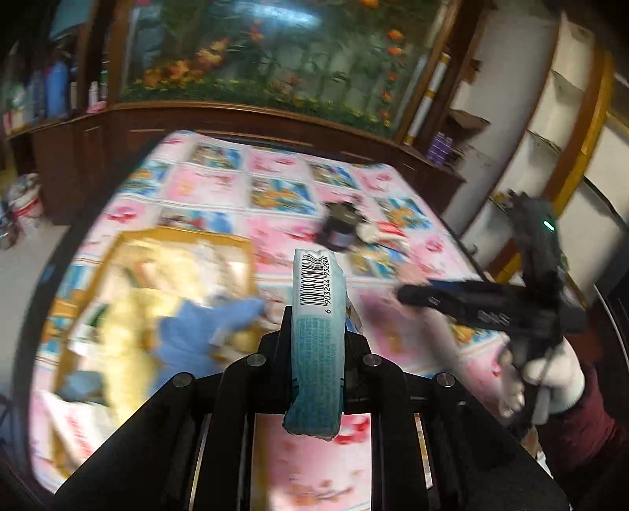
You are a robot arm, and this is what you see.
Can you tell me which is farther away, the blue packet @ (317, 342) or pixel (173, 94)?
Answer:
Pixel (173, 94), it's more distant.
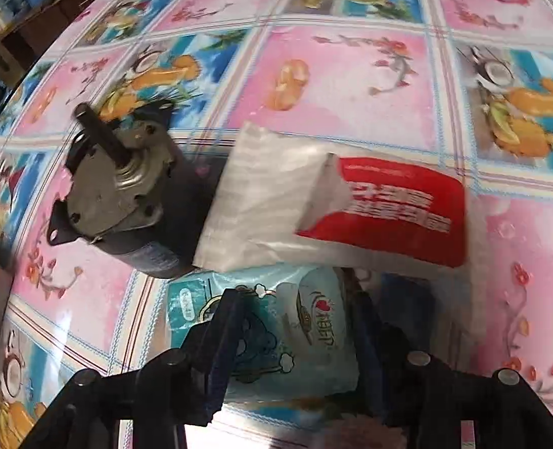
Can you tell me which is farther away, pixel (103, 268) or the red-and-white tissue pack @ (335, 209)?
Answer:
Pixel (103, 268), it's more distant.
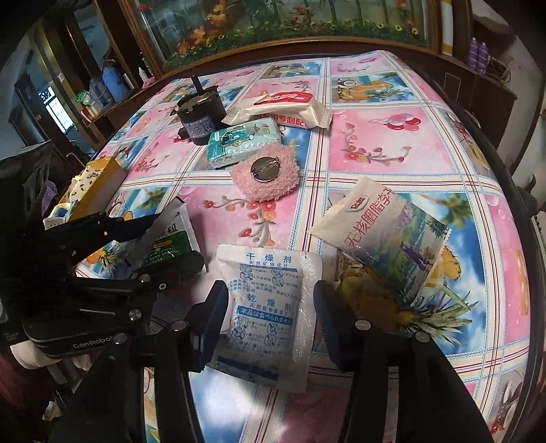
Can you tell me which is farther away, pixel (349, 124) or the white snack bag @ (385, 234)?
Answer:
Pixel (349, 124), it's more distant.
